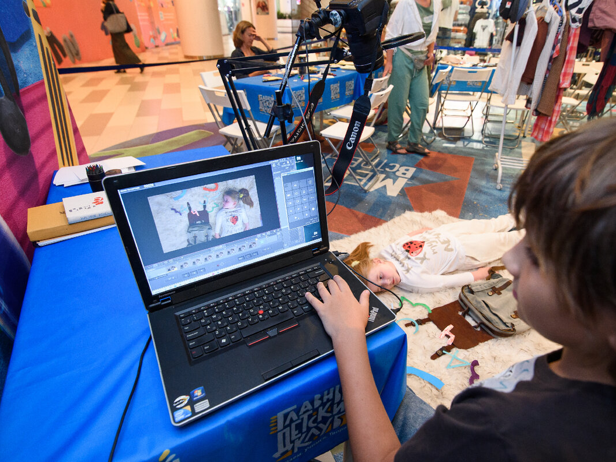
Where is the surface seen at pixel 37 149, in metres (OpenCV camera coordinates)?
(-1.16, -0.35, 1.43)

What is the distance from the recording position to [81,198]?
109 cm

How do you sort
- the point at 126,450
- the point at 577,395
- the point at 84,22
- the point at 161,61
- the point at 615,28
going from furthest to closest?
the point at 161,61 > the point at 84,22 > the point at 615,28 > the point at 126,450 > the point at 577,395

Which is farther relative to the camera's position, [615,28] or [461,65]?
[461,65]

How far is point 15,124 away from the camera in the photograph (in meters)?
1.25

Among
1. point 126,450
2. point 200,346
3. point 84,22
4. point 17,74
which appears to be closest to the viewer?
point 126,450

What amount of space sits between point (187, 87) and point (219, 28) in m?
3.35

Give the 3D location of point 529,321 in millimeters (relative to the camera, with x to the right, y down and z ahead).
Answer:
(293, 119, 415)

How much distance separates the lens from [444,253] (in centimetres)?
176

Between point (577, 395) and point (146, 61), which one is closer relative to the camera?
point (577, 395)

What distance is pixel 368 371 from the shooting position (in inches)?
22.8

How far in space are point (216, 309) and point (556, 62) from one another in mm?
2803

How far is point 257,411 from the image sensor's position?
542 millimetres

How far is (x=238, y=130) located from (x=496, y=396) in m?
2.89

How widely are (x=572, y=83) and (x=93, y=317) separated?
23.0 feet

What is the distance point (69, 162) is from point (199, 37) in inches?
323

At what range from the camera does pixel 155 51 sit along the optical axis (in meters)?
10.4

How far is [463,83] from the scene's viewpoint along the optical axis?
4.04 metres

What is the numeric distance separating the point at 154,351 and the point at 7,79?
132 cm

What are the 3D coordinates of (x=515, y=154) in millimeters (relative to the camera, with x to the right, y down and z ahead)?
(2390, -883, 3612)

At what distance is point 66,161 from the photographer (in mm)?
1857

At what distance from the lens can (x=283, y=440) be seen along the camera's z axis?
625 mm

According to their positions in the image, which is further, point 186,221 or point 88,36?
point 88,36
